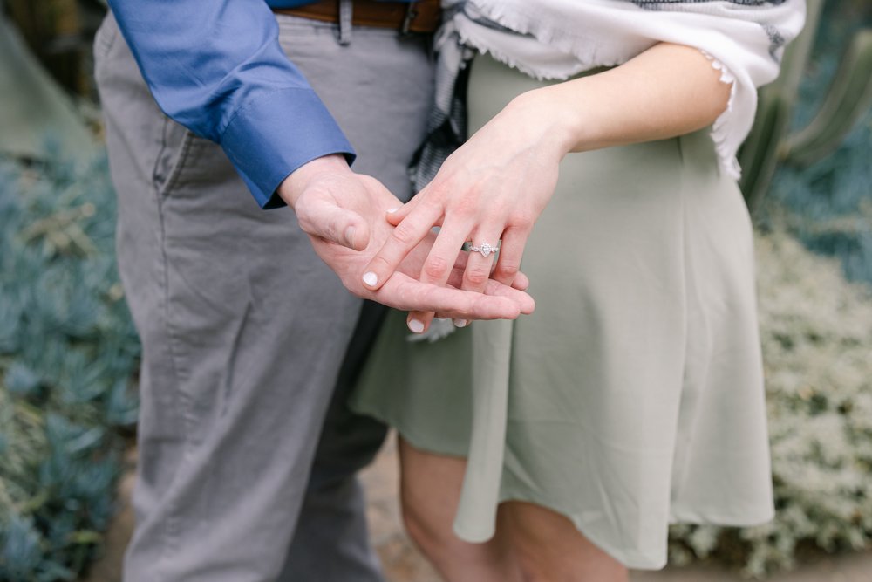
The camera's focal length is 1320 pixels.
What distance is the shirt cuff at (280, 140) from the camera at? About 0.947 metres.
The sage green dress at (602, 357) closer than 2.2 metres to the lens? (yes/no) Yes.
